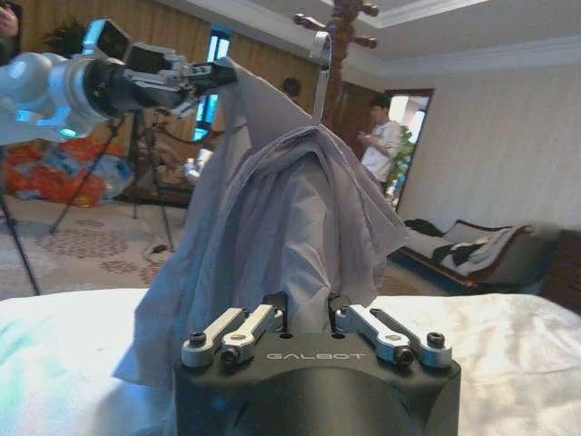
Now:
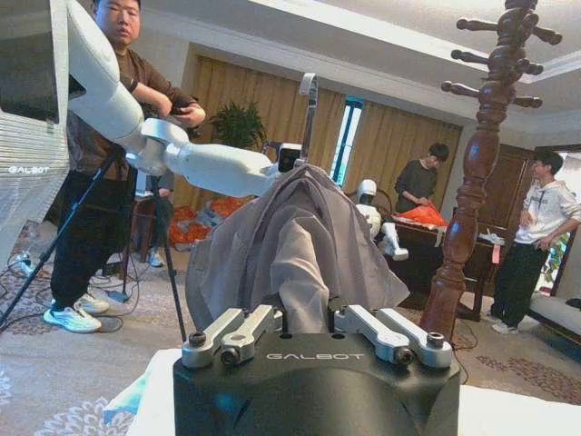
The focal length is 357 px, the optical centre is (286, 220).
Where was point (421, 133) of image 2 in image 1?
[288, 70]
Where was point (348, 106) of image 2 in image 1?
[214, 37]
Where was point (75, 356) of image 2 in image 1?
out of view
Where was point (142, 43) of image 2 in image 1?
out of view
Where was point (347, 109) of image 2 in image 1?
[213, 39]
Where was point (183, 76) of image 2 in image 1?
out of view
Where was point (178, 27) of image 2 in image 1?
out of view
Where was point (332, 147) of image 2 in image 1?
hidden
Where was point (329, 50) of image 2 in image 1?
out of view
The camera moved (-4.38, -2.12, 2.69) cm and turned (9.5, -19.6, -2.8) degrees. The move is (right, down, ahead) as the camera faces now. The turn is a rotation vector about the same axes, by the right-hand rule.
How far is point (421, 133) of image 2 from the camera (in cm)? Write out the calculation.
In image 1: (288, 70)
Lens distortion: small
With the camera's turn undone = (288, 70) rotated by (-9.5, 19.6, 2.8) degrees = (418, 132)
Parallax in x = 418 - 421 = -3 px, too small to triangulate
Estimated depth ≈ 543.5 cm
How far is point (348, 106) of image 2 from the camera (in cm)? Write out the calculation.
In image 1: (214, 37)
Lens distortion: small
With the camera's turn undone = (214, 37) rotated by (-9.5, 19.6, 2.8) degrees = (345, 107)
Parallax in x = 345 - 348 = -3 px, too small to triangulate
Estimated depth ≈ 524.1 cm
